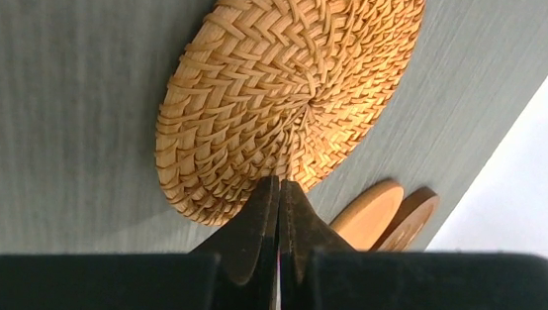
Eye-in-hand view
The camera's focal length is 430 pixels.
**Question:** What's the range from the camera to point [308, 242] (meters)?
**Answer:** around 0.088 meters

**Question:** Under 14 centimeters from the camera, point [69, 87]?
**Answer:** yes

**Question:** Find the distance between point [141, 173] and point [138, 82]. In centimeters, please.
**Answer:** around 2.9 centimeters

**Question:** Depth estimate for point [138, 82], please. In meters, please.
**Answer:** around 0.094 meters

